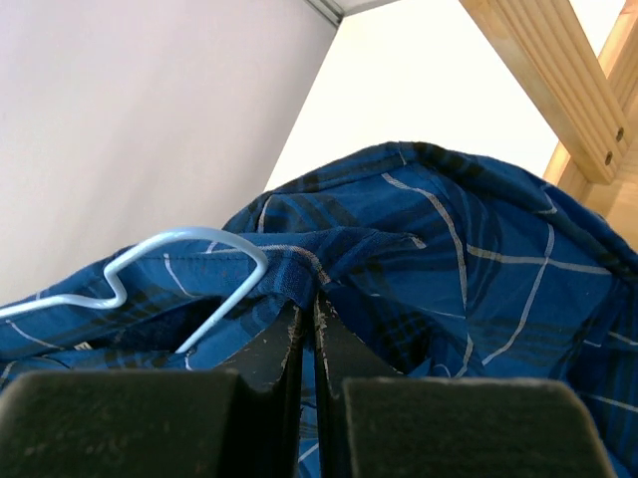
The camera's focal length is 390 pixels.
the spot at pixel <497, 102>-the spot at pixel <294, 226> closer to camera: the spot at pixel <294, 226>
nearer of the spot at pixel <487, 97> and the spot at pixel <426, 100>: the spot at pixel <487, 97>
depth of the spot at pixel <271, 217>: 0.173 m
